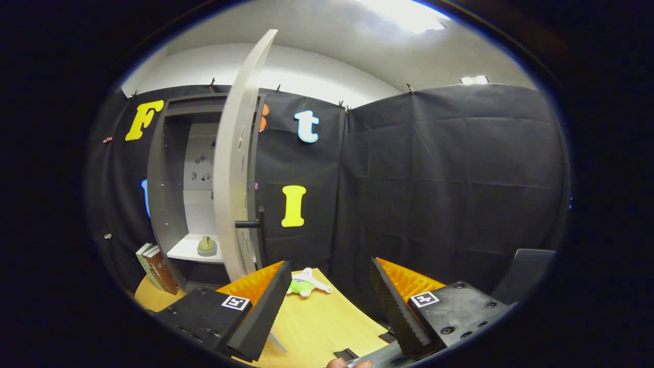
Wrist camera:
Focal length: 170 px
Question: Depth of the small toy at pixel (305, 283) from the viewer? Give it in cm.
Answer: 67.4

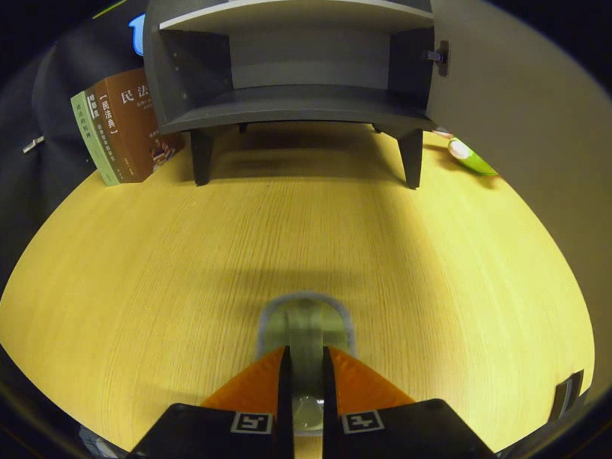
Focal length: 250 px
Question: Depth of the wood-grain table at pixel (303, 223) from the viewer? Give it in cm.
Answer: 29.1

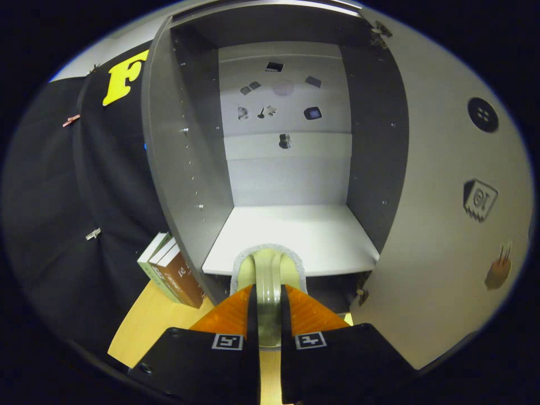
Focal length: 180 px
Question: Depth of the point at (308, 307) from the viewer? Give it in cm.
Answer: 10.0

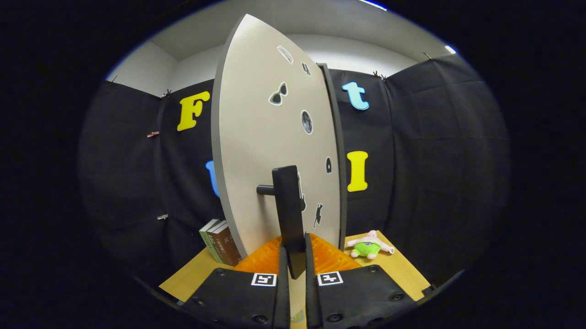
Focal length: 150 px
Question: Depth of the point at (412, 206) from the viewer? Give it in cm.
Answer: 86.4

